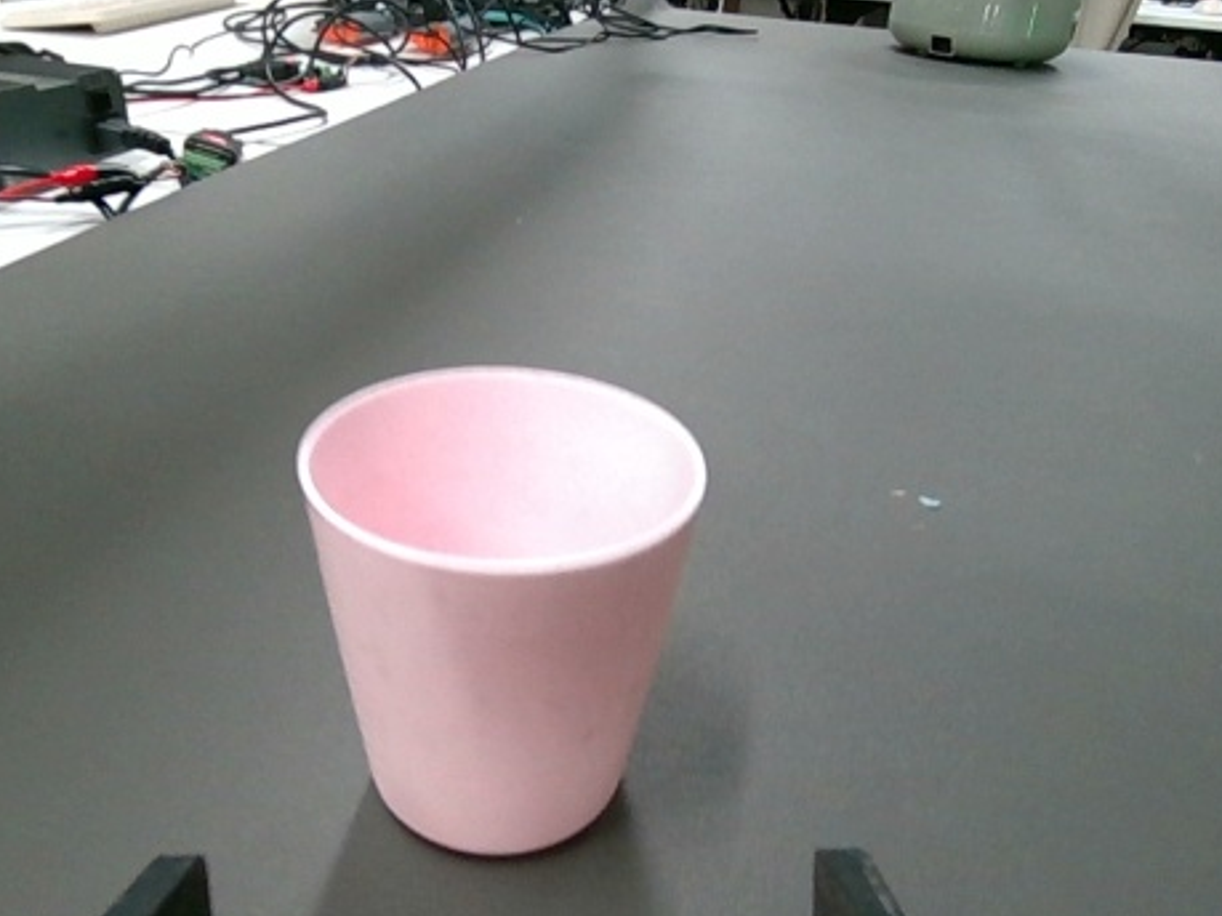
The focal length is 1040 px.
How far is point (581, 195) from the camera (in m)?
0.673
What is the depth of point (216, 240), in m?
0.551
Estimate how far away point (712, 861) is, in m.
0.223
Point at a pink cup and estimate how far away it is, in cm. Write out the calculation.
Location: (501, 509)
Endpoints: (478, 368), (584, 827)
Size in the image = sqrt((584 - 478)^2 + (827 - 368)^2) = 471 px
True size ≈ 10.1 cm
Distance = focal length * true size / size in the image = 1040 * 10.1 / 471 = 22.3 cm
